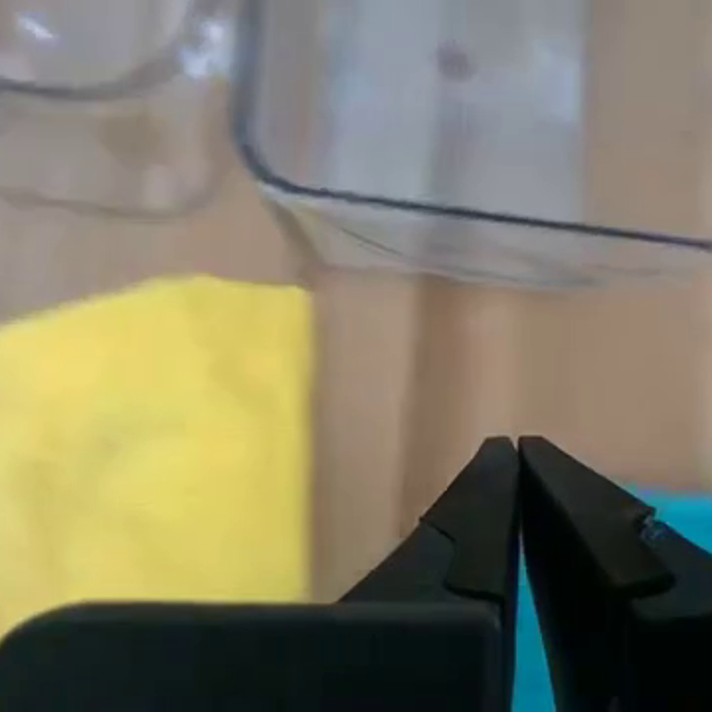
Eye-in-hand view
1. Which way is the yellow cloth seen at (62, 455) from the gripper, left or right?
left
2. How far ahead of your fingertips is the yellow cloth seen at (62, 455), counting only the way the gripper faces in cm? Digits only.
11.7
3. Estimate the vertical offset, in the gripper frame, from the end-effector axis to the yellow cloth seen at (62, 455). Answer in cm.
down 6.0
